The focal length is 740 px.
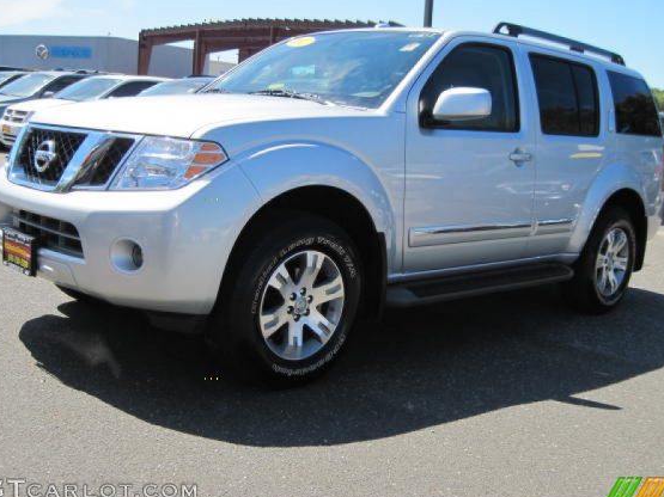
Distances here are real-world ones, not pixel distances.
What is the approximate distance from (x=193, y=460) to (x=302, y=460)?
434mm

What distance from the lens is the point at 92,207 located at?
129 inches

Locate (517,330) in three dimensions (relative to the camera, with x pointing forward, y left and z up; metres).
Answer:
(5.20, -1.32, -0.58)

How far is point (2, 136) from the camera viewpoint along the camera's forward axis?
13.5 metres

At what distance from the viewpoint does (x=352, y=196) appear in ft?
12.5

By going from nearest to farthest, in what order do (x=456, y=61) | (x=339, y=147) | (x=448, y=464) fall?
(x=448, y=464) < (x=339, y=147) < (x=456, y=61)

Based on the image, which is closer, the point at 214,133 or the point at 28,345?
the point at 214,133

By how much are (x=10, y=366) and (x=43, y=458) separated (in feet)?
3.37

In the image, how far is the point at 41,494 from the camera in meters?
2.60

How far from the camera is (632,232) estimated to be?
19.6 feet

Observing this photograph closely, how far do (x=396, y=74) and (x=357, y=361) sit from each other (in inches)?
65.9

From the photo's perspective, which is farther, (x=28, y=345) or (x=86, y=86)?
(x=86, y=86)

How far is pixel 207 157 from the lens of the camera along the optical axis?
3.27 meters

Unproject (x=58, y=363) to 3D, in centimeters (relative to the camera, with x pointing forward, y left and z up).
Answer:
(378, 140, -59)

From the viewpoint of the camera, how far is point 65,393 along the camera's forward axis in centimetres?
344

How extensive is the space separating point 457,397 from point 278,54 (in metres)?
2.63

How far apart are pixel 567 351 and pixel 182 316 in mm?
2655

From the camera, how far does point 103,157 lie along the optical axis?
341 centimetres

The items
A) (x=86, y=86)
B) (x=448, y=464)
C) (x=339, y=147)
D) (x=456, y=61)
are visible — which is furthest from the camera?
(x=86, y=86)

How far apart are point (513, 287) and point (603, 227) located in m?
1.45

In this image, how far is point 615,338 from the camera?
516cm

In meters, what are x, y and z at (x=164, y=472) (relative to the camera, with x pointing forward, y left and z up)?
(2.81, 0.63, -0.85)

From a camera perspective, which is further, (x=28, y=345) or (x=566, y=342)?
(x=566, y=342)
